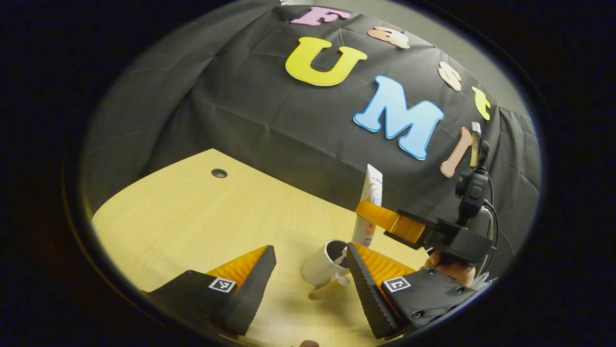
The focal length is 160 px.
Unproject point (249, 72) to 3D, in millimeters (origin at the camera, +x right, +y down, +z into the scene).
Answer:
(-279, -561, 530)

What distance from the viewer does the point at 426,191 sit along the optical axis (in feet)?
2.18

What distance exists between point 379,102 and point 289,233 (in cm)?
66.7

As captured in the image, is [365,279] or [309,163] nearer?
[365,279]

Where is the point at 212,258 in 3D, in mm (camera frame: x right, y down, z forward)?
(-178, 173, 208)

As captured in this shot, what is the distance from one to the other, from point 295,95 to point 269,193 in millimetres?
470

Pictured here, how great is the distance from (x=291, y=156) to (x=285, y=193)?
18.3 cm

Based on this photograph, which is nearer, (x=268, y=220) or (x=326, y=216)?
(x=268, y=220)

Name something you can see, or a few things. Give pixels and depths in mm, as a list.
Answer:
- round white cup (323, 264): 232 mm

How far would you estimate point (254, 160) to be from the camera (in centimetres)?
66.8

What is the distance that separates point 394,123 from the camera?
0.57m

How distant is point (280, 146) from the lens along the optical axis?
0.64 metres

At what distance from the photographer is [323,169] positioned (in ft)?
2.17

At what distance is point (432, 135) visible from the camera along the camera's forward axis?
0.55 metres

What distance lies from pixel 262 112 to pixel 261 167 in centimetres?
28.4

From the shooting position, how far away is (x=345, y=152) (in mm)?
632

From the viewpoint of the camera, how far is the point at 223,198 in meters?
0.38
